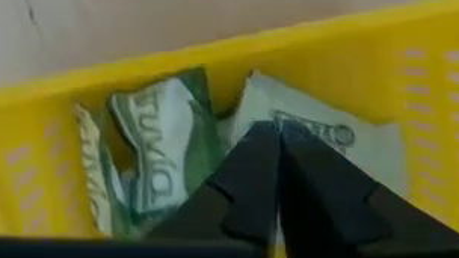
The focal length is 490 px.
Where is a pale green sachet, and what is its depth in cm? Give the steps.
Location: (163, 118)
Endpoints: (136, 157), (218, 137)
Size in the image = √((218 - 136)² + (157 - 137)²) = 84 px
Physical size ≈ 2.8 cm
Distance = focal length × physical size / size in the image = 490 × 2.8 / 84 = 16.3 cm
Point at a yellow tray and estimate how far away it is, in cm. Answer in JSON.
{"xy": [415, 64], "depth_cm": 17.3}
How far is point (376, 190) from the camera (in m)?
0.07
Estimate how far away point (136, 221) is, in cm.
15.9
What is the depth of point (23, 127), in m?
0.14
